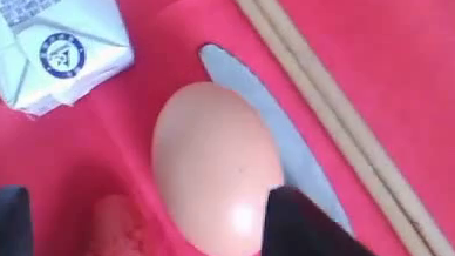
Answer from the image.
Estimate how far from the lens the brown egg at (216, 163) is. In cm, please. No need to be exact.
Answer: 18 cm.
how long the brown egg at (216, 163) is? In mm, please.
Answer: 57 mm.
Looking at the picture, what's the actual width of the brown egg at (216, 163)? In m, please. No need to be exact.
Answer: 0.04 m.
